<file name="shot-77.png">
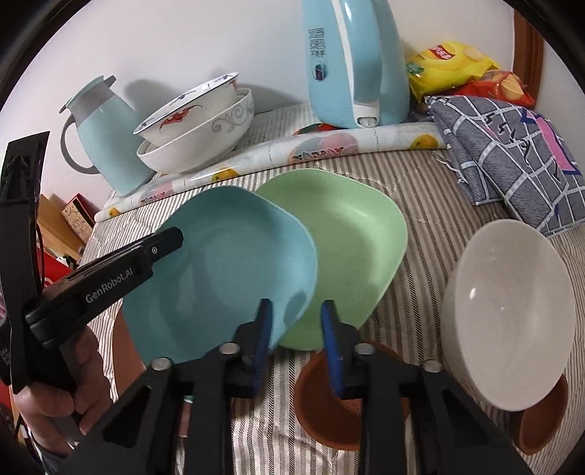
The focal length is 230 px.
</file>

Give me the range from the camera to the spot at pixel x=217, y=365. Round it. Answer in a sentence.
The depth of the spot at pixel x=217, y=365 is 7cm.
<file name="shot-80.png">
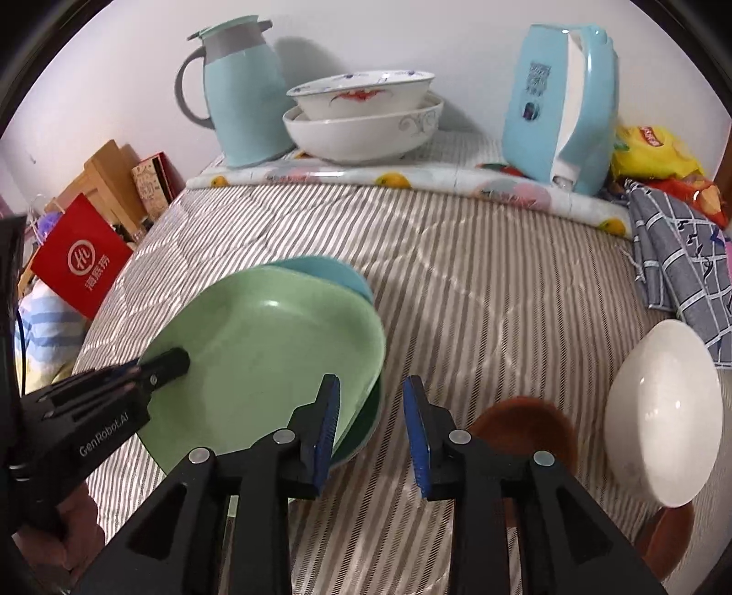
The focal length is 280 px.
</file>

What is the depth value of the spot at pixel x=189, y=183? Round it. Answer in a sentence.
From the viewpoint of this photo, the spot at pixel x=189, y=183 is 35cm away.
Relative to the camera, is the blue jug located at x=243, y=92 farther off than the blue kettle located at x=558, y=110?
Yes
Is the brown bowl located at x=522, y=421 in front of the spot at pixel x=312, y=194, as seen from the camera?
Yes
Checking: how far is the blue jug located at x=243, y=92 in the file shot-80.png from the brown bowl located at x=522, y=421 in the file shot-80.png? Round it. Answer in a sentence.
distance from the blue jug located at x=243, y=92 in the file shot-80.png to the brown bowl located at x=522, y=421 in the file shot-80.png is roughly 45cm
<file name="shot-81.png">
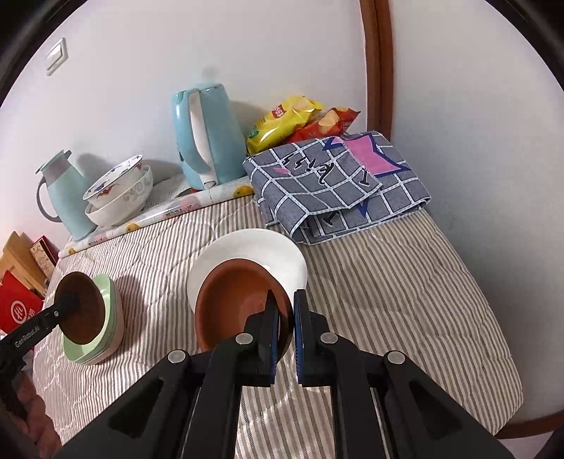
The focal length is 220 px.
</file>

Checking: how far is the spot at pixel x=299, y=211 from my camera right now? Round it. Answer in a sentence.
From the look of it, the spot at pixel x=299, y=211 is 26cm from the camera.
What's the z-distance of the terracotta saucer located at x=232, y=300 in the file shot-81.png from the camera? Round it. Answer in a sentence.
The camera is separated from the terracotta saucer located at x=232, y=300 in the file shot-81.png by 13cm.
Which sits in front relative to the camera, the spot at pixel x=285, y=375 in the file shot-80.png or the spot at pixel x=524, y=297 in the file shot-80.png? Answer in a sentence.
Of the spot at pixel x=285, y=375 in the file shot-80.png and the spot at pixel x=524, y=297 in the file shot-80.png, nearest the camera position is the spot at pixel x=285, y=375 in the file shot-80.png.
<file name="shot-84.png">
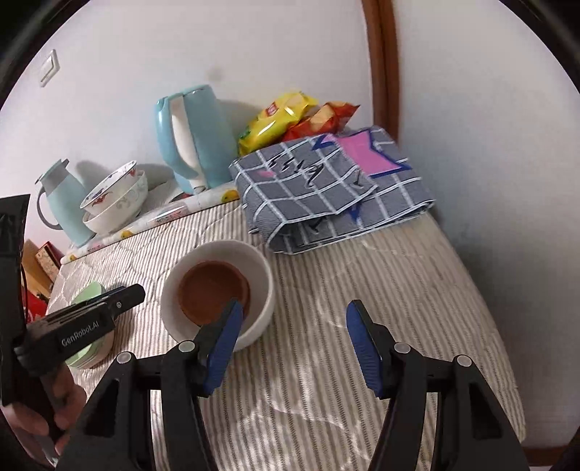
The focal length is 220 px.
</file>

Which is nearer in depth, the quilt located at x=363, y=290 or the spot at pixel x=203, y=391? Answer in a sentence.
Of the quilt located at x=363, y=290 and the spot at pixel x=203, y=391, the camera is closer to the spot at pixel x=203, y=391.
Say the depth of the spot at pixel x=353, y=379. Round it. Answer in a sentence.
The camera sees the spot at pixel x=353, y=379 at a depth of 18cm.
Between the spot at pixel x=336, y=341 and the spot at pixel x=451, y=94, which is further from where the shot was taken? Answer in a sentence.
Comparing the spot at pixel x=336, y=341 and the spot at pixel x=451, y=94, the more distant object is the spot at pixel x=451, y=94.
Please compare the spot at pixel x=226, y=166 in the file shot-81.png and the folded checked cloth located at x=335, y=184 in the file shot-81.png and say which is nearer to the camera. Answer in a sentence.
Between the folded checked cloth located at x=335, y=184 in the file shot-81.png and the spot at pixel x=226, y=166 in the file shot-81.png, the nearer to the camera turns out to be the folded checked cloth located at x=335, y=184 in the file shot-81.png.
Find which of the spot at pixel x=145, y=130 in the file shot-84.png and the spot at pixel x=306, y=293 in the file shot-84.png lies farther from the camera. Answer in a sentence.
From the camera's viewpoint, the farther of the spot at pixel x=145, y=130 in the file shot-84.png and the spot at pixel x=306, y=293 in the file shot-84.png is the spot at pixel x=145, y=130 in the file shot-84.png.
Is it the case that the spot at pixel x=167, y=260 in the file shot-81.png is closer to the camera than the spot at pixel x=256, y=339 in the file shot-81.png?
No
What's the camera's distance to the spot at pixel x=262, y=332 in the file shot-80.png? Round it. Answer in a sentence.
From the look of it, the spot at pixel x=262, y=332 in the file shot-80.png is 17cm from the camera.
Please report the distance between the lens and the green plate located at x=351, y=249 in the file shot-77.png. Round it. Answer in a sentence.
Along the camera's viewing axis, the green plate located at x=351, y=249 in the file shot-77.png is 19cm out.
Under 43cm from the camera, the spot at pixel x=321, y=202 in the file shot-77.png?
Yes
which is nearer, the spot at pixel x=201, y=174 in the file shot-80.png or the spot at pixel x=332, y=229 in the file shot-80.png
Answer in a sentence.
Between the spot at pixel x=201, y=174 in the file shot-80.png and the spot at pixel x=332, y=229 in the file shot-80.png, the one more in the foreground is the spot at pixel x=332, y=229 in the file shot-80.png.
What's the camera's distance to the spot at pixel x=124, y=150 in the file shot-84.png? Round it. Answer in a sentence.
Looking through the camera, the spot at pixel x=124, y=150 in the file shot-84.png is about 41cm away.
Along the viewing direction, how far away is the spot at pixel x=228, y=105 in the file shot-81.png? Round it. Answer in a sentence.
The depth at the spot at pixel x=228, y=105 in the file shot-81.png is 35cm.
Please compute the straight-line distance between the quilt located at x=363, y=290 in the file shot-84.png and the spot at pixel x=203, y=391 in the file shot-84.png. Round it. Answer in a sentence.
Measured point to point, the quilt located at x=363, y=290 in the file shot-84.png and the spot at pixel x=203, y=391 in the file shot-84.png are 21cm apart.
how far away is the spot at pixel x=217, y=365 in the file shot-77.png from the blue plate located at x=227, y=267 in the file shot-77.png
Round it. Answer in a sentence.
The distance of the blue plate located at x=227, y=267 in the file shot-77.png from the spot at pixel x=217, y=365 in the file shot-77.png is about 10cm.
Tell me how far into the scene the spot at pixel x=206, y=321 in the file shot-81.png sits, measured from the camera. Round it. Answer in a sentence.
The range from the camera to the spot at pixel x=206, y=321 in the file shot-81.png is 12cm.
